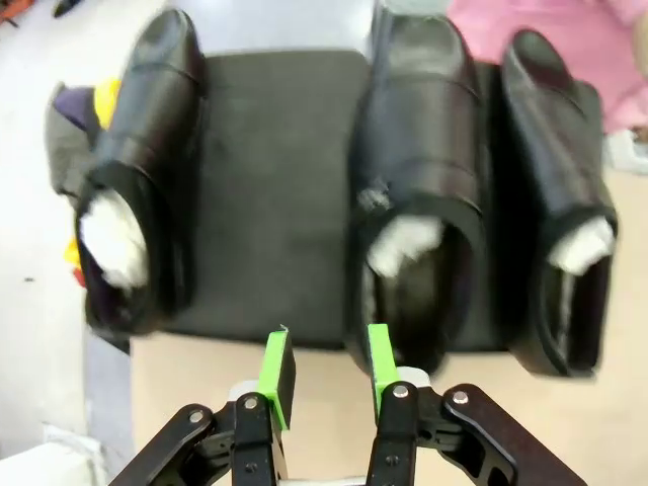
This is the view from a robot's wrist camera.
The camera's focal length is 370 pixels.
1. Estimate the distance that separates the stand at [272, 192] and the point at [441, 192]. Report lengths in meters. Reply in plain English.
The real-world distance between the stand at [272, 192] and the point at [441, 192] is approximately 0.145 m.
2. Not the pixel distance, the real one: how far is the point at [384, 56] from the point at [418, 186]? Report lengths in meters. Reply in plain English.
Taking depth into account, the point at [384, 56] and the point at [418, 186] are 0.119 m apart.
3. Which is further off, the point at [441, 192] or the stand at [272, 192]? Reply in plain English.
Of the point at [441, 192] and the stand at [272, 192], the one with the larger depth is the stand at [272, 192].
4. Need depth of the point at [384, 56] from the camera. Report lengths in meters. Reply in plain English.
The point at [384, 56] lies at roughly 0.241 m from the camera.
5. Need to know if the point at [641, 308] is further from the camera than the point at [98, 133].
Nope.
